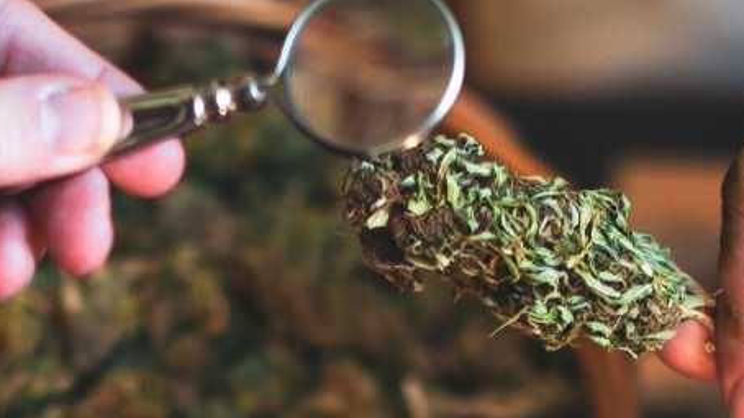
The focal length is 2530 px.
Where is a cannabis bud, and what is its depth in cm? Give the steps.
Position in the image: (520, 246)
Endpoints: (346, 181), (710, 318)
Size in pixels = √((710 - 346)² + (318 - 181)²) = 389 px
Actual size ≈ 9.1 cm
Depth = focal length · actual size / size in pixels = 2530 · 9.1 / 389 = 59.2 cm
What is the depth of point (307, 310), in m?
0.774
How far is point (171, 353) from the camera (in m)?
0.767
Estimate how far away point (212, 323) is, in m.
0.768
